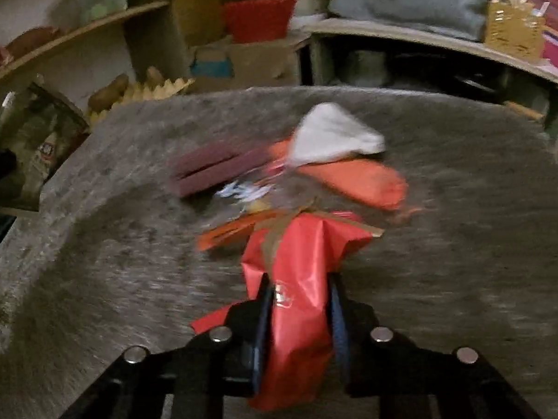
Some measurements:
Q1. Using the low cabinet at x=437, y=54 as the anchor, say whether the crumpled red packet is right or left of it in the image.
[A] left [B] right
A1. A

Q2. camera-relative depth of the crumpled red packet versus the low cabinet at x=437, y=54: closer or farther?
[A] farther [B] closer
A2. B

Q3. what move in the camera's directions, left/right, up/down and forward/back, gets the orange wrapper at x=363, y=179 to where the low cabinet at x=437, y=54 is?
[A] left by 35.4 cm, down by 42.3 cm and forward by 45.3 cm [B] right by 35.4 cm, down by 42.3 cm and forward by 45.3 cm [C] right by 35.4 cm, up by 42.3 cm and forward by 45.3 cm [D] left by 35.4 cm, up by 42.3 cm and forward by 45.3 cm
A3. C

Q4. To get to the low cabinet at x=437, y=54, does the crumpled red packet need to travel up or down in the frame?
[A] up [B] down
A4. A

